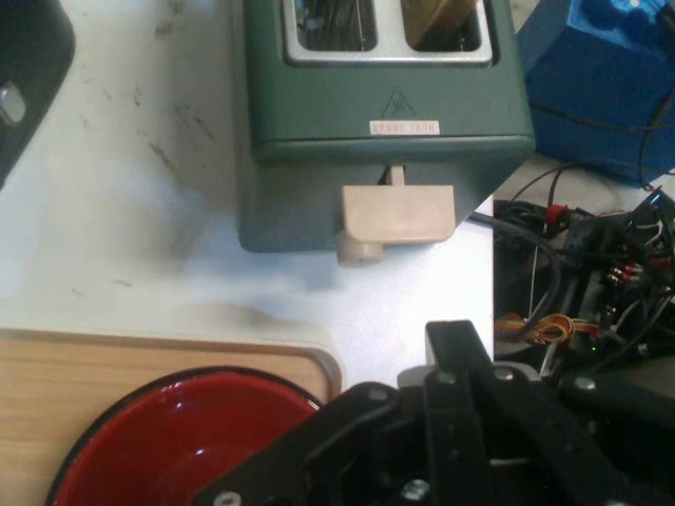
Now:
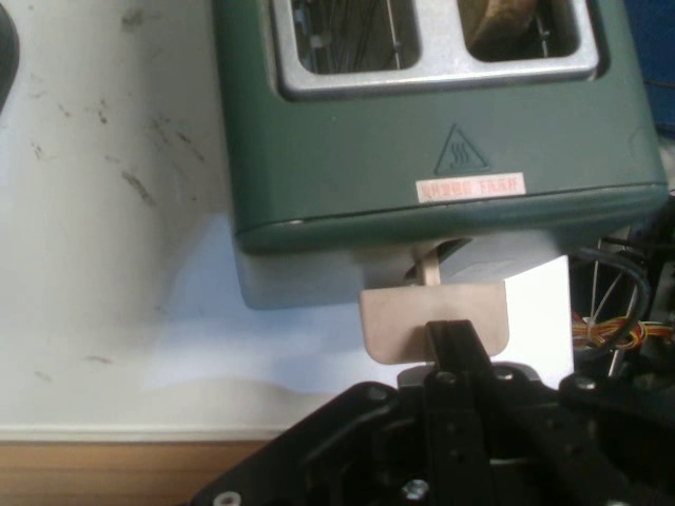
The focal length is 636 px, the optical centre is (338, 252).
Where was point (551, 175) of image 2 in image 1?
[457, 124]
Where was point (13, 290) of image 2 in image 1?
[59, 226]
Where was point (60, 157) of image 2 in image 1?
[102, 128]
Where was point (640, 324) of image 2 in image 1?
[569, 320]
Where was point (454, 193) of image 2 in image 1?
[393, 130]
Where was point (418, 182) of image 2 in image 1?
[371, 122]
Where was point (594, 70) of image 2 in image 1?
[489, 61]
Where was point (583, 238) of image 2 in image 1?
[485, 181]
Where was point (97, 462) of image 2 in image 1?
[119, 359]
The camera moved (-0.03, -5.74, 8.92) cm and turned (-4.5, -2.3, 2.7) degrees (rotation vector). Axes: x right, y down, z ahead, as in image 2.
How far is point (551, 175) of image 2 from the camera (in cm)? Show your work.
In image 1: (457, 124)
Lens distortion: small
Corrected for the turn = (457, 124) rotated by (4.5, 2.3, -2.7) degrees = (479, 64)
Shift in y = 64 - 175 = -111 px
Pixels from centre = 64 - 252 = -188 px
Depth = (focal length * move down - pixels from centre * move ahead) / shift = (636 * (-5.74) - (-188) * 8.92) / (-111) = (-3650.64 - (-1676.96)) / (-111) = -1973.68 / (-111) = 17.8 cm
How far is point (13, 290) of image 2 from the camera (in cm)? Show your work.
In image 1: (59, 226)
Lens distortion: small
Corrected for the turn = (59, 226) rotated by (4.5, 2.3, -2.7) degrees = (85, 189)
Shift in y = 189 - 290 = -101 px
Pixels from centre = 189 - 252 = -63 px
Depth = (focal length * move down - pixels from centre * move ahead) / shift = (636 * (-5.74) - (-63) * 8.92) / (-101) = (-3650.64 - (-561.96)) / (-101) = -3088.68 / (-101) = 30.6 cm
